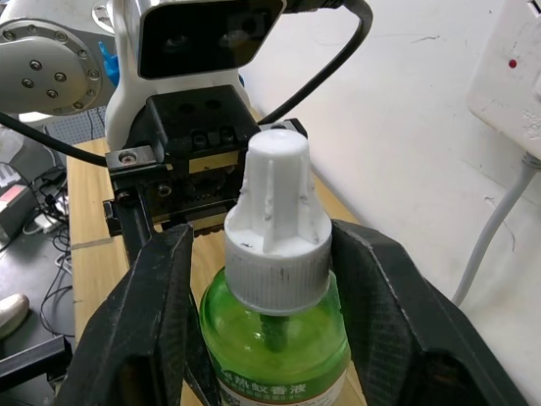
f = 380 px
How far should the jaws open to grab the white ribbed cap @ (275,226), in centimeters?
2.6 cm
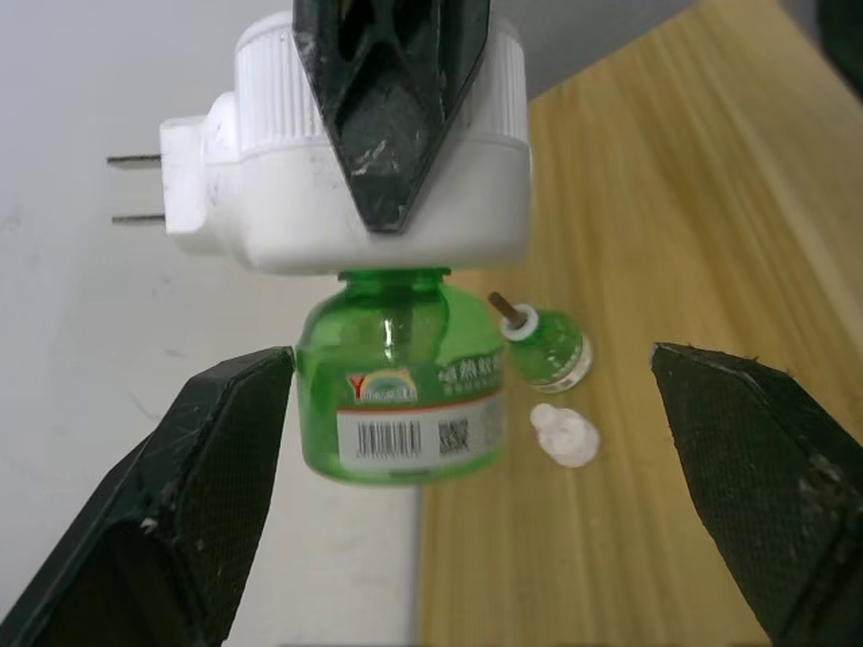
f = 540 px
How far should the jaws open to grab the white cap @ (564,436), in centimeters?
2.8 cm
